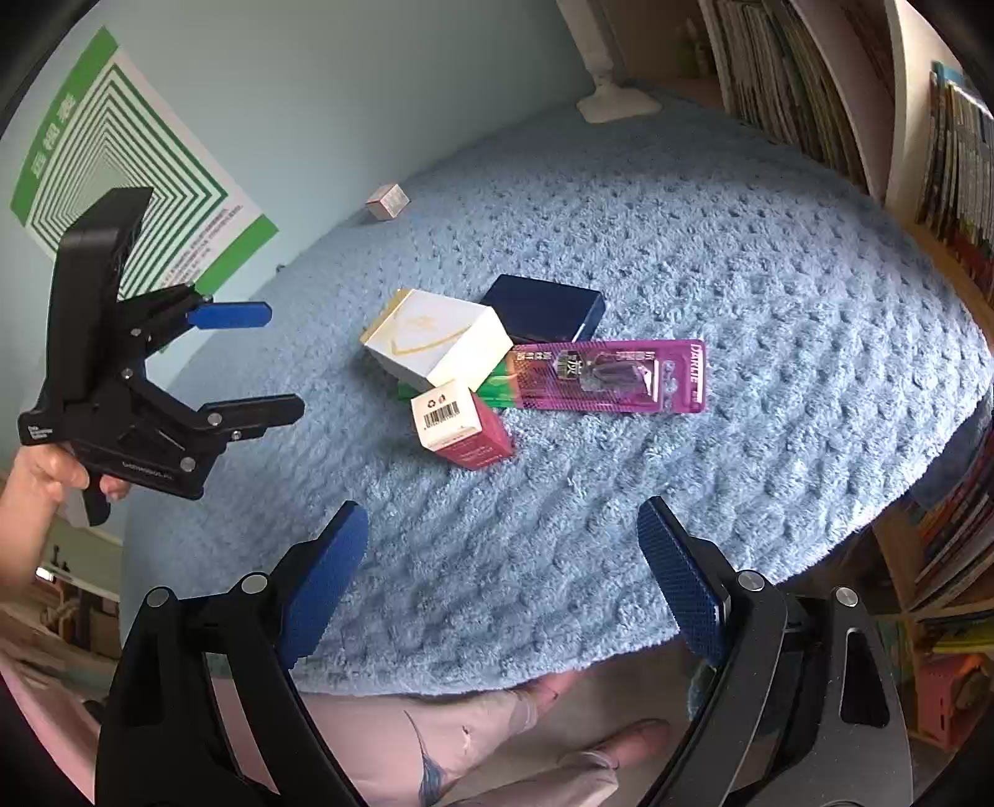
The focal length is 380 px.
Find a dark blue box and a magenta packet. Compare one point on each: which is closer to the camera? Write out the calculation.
Dark blue box: pixel (533, 309), depth ≈ 29.0 cm
Magenta packet: pixel (650, 377), depth ≈ 22.2 cm
Comparison: 22.2 < 29.0
Closer to the camera: magenta packet
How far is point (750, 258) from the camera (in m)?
0.26
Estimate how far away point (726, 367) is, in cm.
23.2
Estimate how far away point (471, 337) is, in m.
0.24
